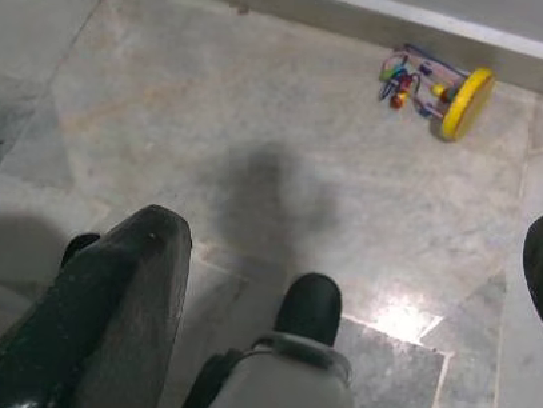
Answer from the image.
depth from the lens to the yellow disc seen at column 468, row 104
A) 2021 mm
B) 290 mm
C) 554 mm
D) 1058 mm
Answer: C
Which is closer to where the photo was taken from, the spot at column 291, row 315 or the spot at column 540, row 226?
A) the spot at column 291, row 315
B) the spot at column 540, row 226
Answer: B
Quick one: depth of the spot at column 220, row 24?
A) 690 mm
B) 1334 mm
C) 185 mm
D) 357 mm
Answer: A
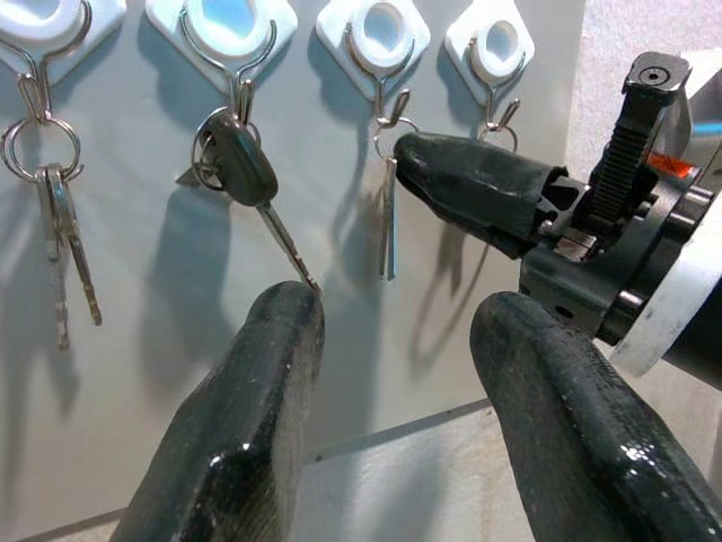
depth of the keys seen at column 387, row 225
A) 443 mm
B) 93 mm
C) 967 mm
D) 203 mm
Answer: D
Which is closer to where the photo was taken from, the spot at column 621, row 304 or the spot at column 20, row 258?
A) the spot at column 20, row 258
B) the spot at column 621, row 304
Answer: B
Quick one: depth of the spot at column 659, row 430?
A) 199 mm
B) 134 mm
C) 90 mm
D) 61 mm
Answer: D
